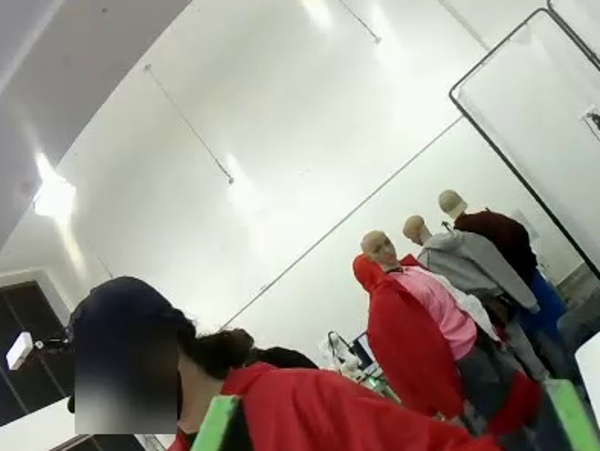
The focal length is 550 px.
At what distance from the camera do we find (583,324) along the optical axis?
7.158ft

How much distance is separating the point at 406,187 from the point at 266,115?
1.86 m

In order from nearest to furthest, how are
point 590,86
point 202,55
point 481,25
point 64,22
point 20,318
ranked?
point 64,22 < point 590,86 < point 481,25 < point 202,55 < point 20,318

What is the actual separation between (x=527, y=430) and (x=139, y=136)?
5945 millimetres

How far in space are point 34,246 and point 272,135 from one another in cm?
413.4

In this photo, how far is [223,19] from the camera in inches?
250.38

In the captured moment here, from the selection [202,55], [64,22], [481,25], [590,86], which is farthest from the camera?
[202,55]

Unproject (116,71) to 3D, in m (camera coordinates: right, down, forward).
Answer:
(-0.639, -0.526, 1.779)

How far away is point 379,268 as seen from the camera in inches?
113.45

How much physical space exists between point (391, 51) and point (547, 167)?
2967 mm

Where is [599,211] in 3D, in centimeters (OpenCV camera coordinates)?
(202.1, -10.4, 334.6)

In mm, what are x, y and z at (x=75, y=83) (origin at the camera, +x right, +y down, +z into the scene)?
(-764, -474, 1712)

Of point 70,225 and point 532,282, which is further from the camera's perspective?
point 70,225

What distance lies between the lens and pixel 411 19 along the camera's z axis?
19.037 ft

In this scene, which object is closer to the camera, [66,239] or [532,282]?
[532,282]

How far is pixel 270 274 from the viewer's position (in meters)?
6.54

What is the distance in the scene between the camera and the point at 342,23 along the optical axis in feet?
19.70

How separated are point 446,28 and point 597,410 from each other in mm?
5384

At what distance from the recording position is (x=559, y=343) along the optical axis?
10.738ft

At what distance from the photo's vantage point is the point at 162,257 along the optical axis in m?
6.97

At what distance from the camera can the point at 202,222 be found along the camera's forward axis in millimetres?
6740

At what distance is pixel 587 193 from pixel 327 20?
12.490ft

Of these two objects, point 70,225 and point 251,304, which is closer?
point 251,304
